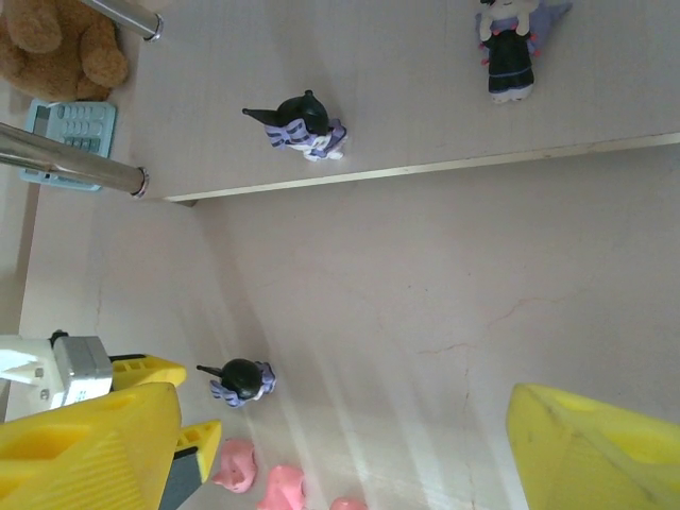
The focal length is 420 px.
Euclidean the point at (x=307, y=16)–the point at (x=573, y=289) (centimeters) = 27.6
the point at (x=207, y=142) distance from viewpoint (centimeters) = 36.1
sensor-to-point at (x=327, y=326) distance (centimeters) = 35.7
